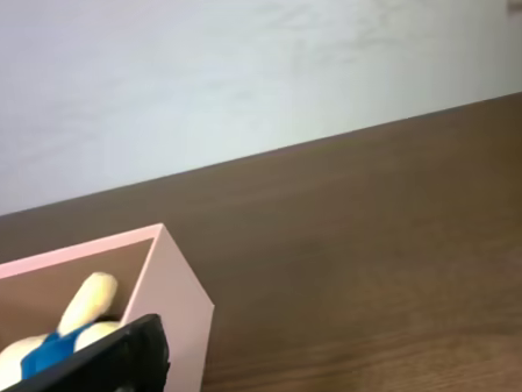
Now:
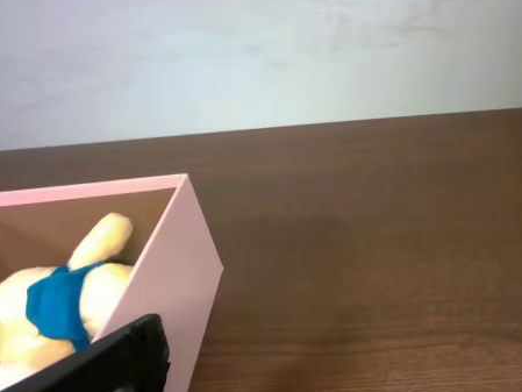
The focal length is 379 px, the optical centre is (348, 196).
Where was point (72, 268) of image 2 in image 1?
[62, 333]
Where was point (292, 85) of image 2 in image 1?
[260, 113]
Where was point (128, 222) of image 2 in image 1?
[112, 279]
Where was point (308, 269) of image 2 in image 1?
[297, 294]
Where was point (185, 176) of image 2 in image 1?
[161, 225]
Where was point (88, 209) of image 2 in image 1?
[73, 272]
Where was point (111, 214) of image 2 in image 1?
[94, 274]
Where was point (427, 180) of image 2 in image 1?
[401, 188]
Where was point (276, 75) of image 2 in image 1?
[242, 105]
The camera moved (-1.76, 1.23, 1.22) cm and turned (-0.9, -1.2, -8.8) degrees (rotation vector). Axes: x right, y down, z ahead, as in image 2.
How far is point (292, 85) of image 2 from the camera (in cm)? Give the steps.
In image 1: (260, 113)
Lens distortion: small
Corrected for the turn = (260, 113) rotated by (0.9, 1.2, 8.8) degrees = (282, 95)
Parallax in x = 282 - 292 = -10 px
Pixels from centre = 282 - 348 = -66 px
Depth = (focal length * move right - pixels from centre * move ahead) / parallax = (379 * (-1.76) - (-66) * 1.22) / (-10) = (-667.04 - (-80.52)) / (-10) = -586.52 / (-10) = 58.7 cm
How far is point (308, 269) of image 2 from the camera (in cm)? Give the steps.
In image 1: (297, 294)
Lens distortion: small
Corrected for the turn = (297, 294) rotated by (0.9, 1.2, 8.8) degrees = (291, 279)
Parallax in x = 291 - 308 = -17 px
Pixels from centre = 291 - 348 = -57 px
Depth = (focal length * move right - pixels from centre * move ahead) / parallax = (379 * (-1.76) - (-57) * 1.22) / (-17) = (-667.04 - (-69.54)) / (-17) = -597.5 / (-17) = 35.1 cm
